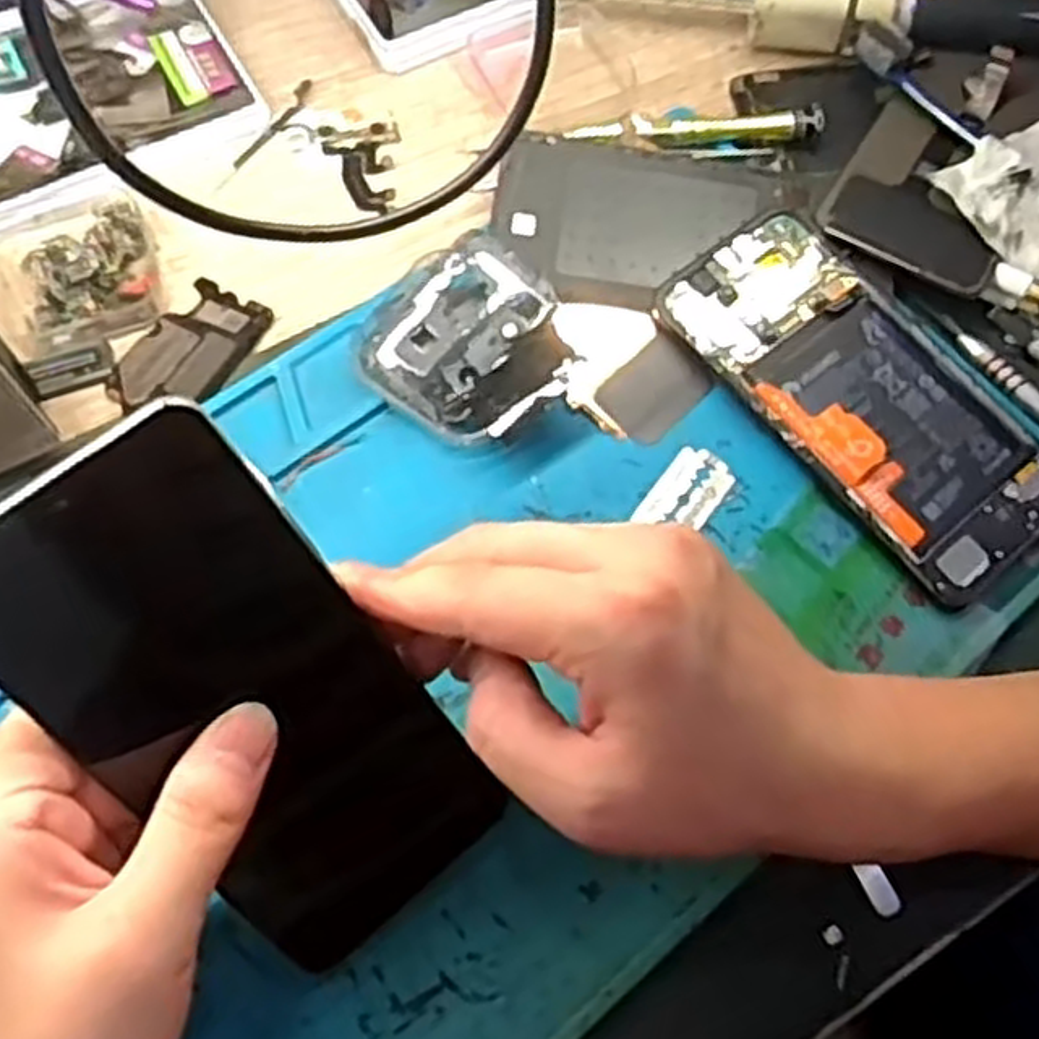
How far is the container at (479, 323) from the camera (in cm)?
40.7
